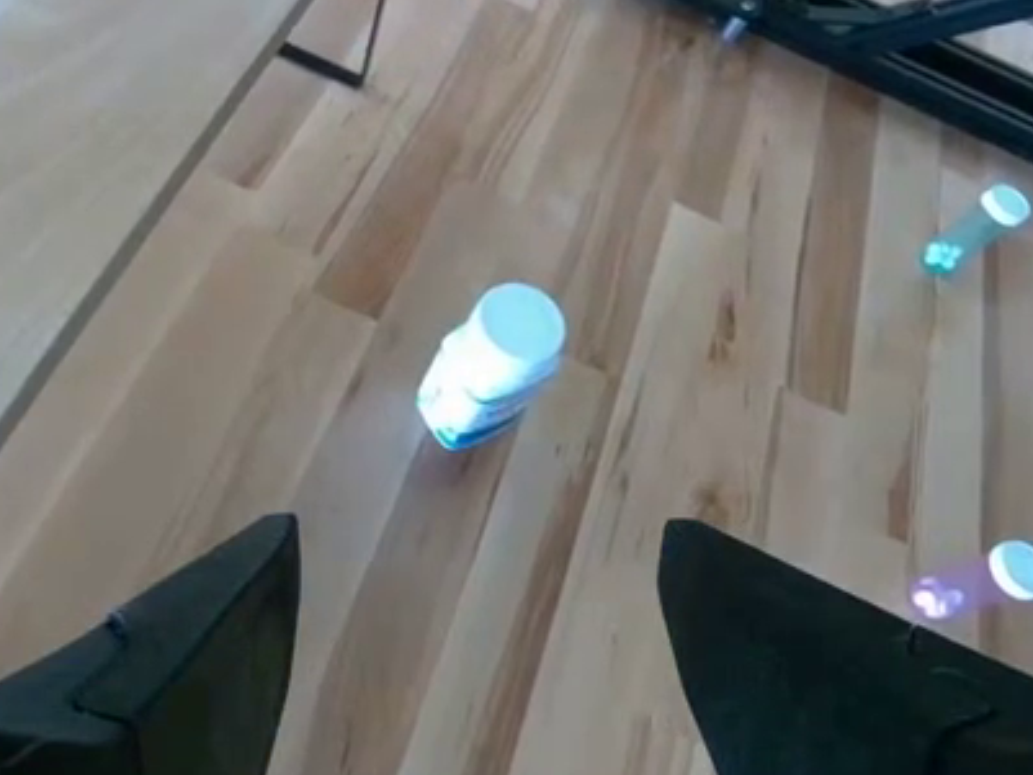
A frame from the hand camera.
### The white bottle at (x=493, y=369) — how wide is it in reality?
around 4.4 cm

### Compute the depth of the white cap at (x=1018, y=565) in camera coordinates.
around 38.0 cm

